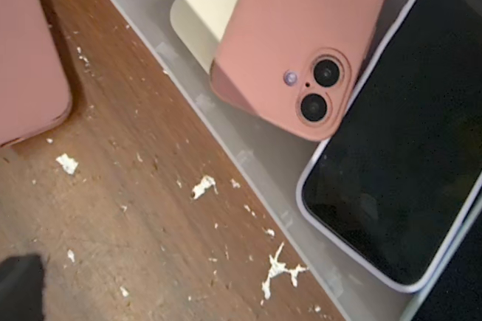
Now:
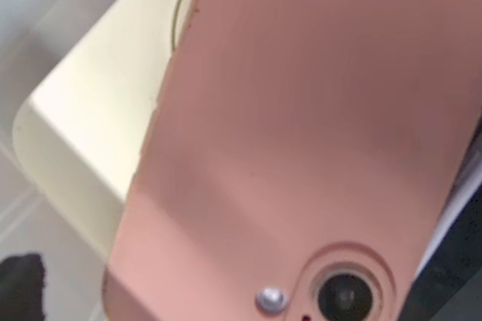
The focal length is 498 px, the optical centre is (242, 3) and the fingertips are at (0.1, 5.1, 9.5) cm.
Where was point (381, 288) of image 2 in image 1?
[344, 66]
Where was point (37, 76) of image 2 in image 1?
out of view
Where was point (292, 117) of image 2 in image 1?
out of view
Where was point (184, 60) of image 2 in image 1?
out of view
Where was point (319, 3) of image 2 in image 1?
out of view
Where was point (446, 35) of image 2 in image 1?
out of view
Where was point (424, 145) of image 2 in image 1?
[362, 2]
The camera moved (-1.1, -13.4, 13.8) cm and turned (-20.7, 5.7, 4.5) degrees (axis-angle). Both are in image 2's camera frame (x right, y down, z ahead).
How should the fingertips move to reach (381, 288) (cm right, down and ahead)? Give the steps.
Same point in image 1: (344, 66)
Lens distortion: small
With the camera's turn undone = (344, 66) rotated by (20.7, -5.7, -4.5) degrees = (292, -122)
Parallax in y = -122 - 288 = -410 px
Pixels from centre = -122 - 3 = -125 px
Depth = (focal length · move down - pixels from centre · move ahead) / parallax = (498 · (-13.4) - (-125) · 13.8) / (-410) = (-6673.2 - (-1725)) / (-410) = -4948.2 / (-410) = 12.1 cm
Right of the camera ≈ 3.4 cm
Down from the camera ≈ 6.5 cm
Offset = (right, down, depth) - fingertips = (3.4, 6.5, 12.1) - (0.1, 5.1, 9.5) = (3.3, 1.4, 2.6) cm
Between the fingers? no
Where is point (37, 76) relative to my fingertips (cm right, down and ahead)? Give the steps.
Same point in image 1: out of view, so can't triangulate
Depth ≈ 15.6 cm
Right of the camera = (x - centre x) · depth / focal length = (37 - 242) · 15.6 / 498 = -6.4 cm
Down from the camera = (y - centre y) · depth / focal length = (76 - 3) · 15.6 / 498 = 2.3 cm
Offset = (right, down, depth) - fingertips = (-6.4, 2.3, 15.6) - (0.1, 5.1, 9.5) = (-6.5, -2.8, 6.1) cm
Between the fingers? no
